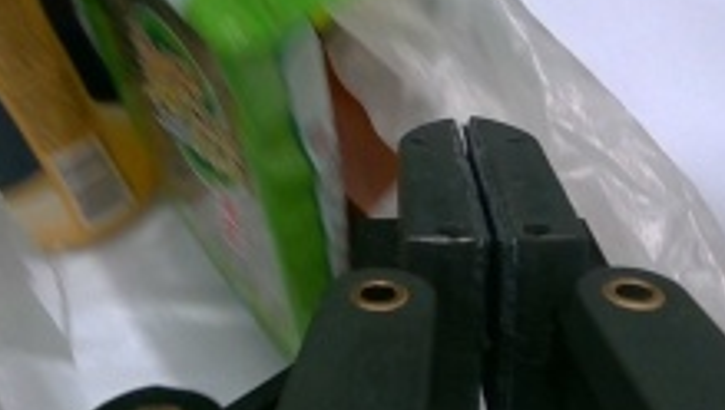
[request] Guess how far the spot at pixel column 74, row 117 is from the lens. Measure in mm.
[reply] 218 millimetres
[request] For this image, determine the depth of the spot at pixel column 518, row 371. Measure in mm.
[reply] 83 millimetres
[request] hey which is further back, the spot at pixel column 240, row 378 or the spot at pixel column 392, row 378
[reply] the spot at pixel column 240, row 378
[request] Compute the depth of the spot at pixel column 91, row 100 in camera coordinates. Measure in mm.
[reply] 222 millimetres
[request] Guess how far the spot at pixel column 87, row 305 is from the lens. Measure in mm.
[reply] 232 millimetres
